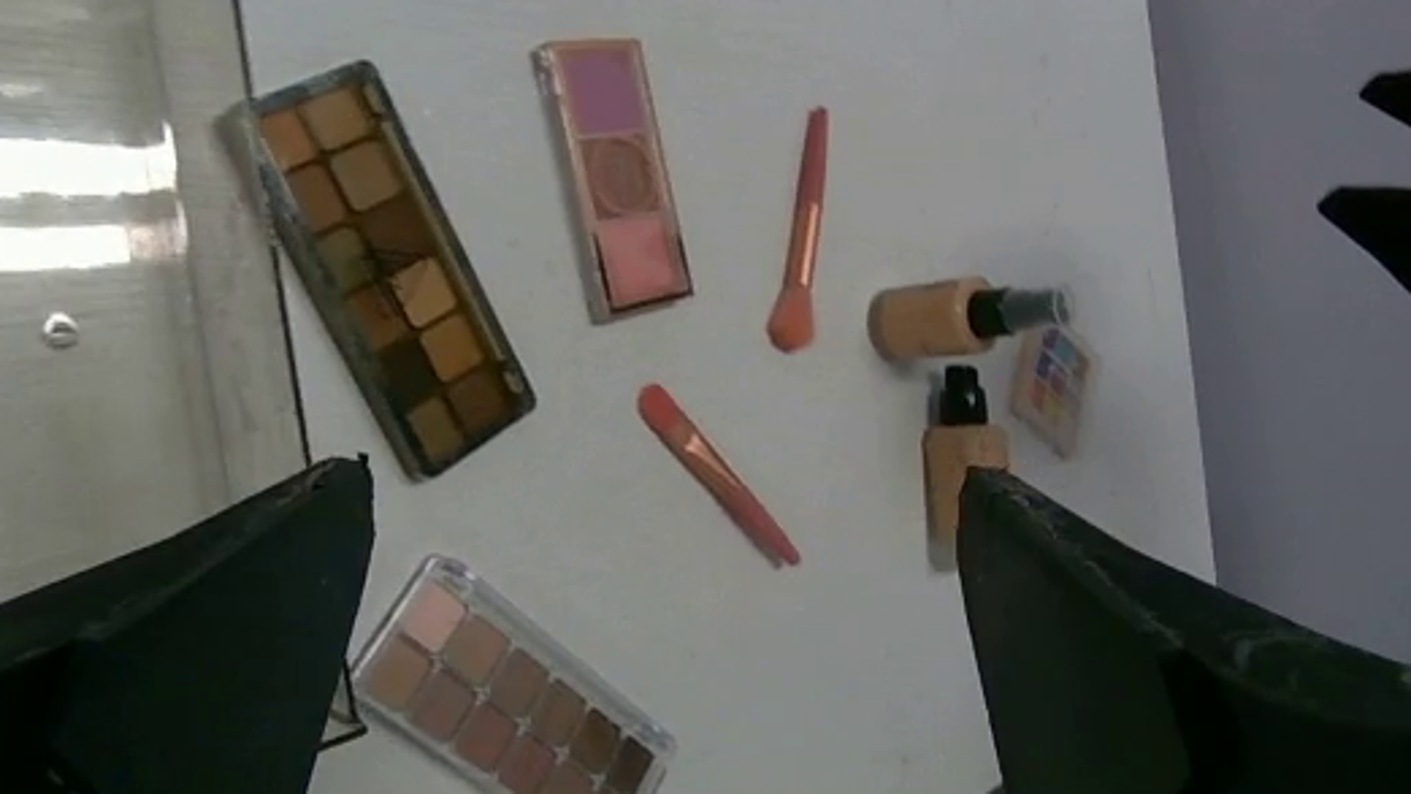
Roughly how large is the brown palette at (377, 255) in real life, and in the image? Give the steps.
Physical span: about 13.0 cm
Endpoints: (295, 85), (472, 451)
Apparent span = sqrt((472 - 295)^2 + (451 - 85)^2) = 407 px
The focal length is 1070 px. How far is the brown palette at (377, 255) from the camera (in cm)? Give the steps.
Depth = focal length * physical span / apparent span = 1070 * 13.0 / 407 = 34.2 cm
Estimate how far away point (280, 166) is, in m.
0.327
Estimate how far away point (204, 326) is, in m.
0.311
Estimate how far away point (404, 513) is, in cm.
35.0
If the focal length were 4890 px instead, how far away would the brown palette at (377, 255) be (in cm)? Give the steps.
Depth = focal length * physical span / apparent span = 4890 * 13.0 / 407 = 156.2 cm
